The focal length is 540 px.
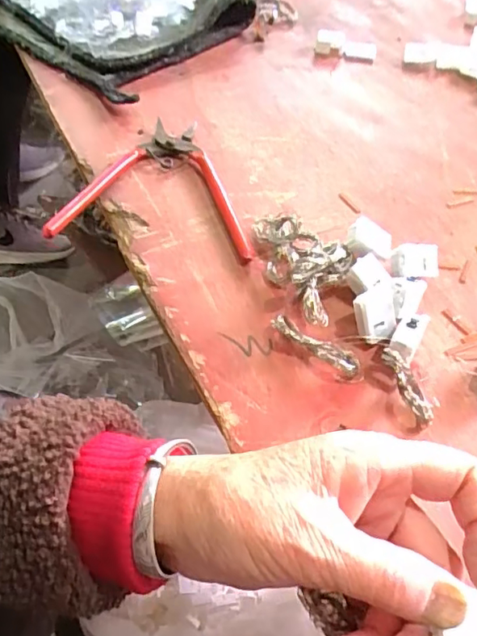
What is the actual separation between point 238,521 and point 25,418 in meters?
0.11

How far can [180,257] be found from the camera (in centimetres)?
35.6

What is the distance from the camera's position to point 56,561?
8.07 inches

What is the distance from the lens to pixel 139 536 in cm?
20.1

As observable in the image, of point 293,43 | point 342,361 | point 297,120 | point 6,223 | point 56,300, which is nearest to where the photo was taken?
point 342,361

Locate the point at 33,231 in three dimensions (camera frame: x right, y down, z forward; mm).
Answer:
(-397, -167, 1056)

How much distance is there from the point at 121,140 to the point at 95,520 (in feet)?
1.05

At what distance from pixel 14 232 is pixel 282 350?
2.847ft

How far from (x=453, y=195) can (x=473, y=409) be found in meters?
0.18

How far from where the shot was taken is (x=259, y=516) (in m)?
0.18

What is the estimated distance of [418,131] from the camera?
0.46 meters

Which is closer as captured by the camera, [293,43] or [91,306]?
[293,43]

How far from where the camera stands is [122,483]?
20.5 cm

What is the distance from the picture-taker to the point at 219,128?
1.505 feet

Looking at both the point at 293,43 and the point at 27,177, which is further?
the point at 27,177

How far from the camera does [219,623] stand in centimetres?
59.4

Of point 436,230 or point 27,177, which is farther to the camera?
point 27,177

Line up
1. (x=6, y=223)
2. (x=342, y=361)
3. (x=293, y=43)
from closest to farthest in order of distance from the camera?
1. (x=342, y=361)
2. (x=293, y=43)
3. (x=6, y=223)

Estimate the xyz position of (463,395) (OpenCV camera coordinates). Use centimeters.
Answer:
(12.3, 4.2, 29.9)

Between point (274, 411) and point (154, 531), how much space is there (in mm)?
106

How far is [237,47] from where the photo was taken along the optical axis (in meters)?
0.56

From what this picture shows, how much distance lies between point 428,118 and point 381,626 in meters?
0.41

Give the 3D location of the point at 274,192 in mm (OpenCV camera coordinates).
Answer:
(26, -92, 407)
